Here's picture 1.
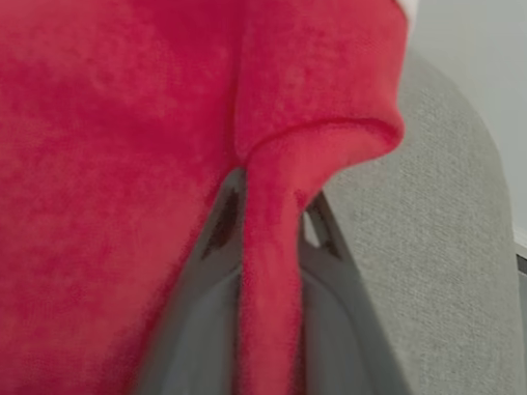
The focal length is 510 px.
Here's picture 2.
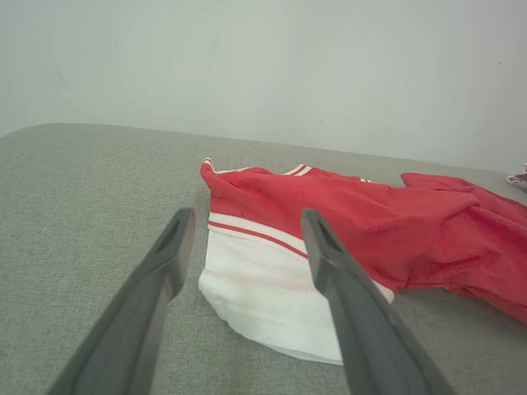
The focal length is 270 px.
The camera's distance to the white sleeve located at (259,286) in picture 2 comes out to 195 millimetres.
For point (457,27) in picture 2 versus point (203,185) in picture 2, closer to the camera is point (203,185) in picture 2.
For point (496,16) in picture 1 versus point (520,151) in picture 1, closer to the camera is point (496,16) in picture 1.
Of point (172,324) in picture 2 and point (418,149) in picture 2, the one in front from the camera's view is point (172,324) in picture 2.
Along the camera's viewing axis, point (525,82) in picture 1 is 423 millimetres out.
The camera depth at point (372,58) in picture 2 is 605 millimetres.
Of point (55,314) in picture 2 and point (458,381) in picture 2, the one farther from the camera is point (458,381) in picture 2.
